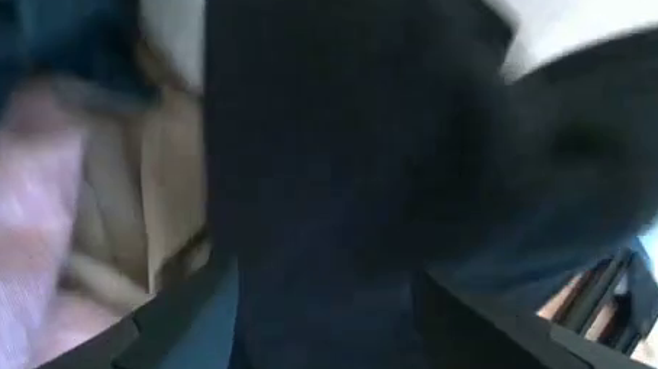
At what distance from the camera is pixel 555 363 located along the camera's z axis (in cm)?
6.3

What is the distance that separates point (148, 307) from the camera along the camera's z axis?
74mm

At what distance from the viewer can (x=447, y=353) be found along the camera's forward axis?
0.091 m

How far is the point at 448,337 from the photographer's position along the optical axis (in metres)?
0.090

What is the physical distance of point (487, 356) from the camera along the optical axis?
7.7cm

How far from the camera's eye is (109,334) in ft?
0.208
